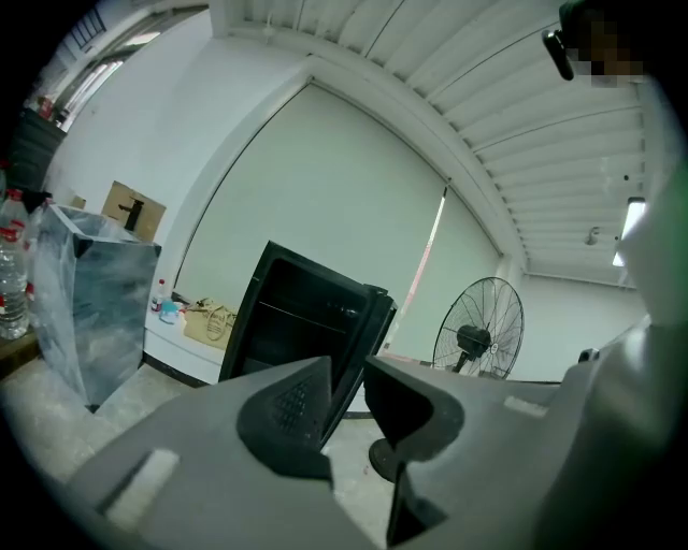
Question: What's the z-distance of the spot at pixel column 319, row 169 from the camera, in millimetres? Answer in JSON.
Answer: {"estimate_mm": 996}

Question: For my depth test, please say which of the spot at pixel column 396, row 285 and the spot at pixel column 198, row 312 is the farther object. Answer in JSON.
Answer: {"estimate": "spot at pixel column 396, row 285"}

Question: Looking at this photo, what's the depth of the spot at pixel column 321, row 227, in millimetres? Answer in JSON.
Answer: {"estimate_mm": 1033}

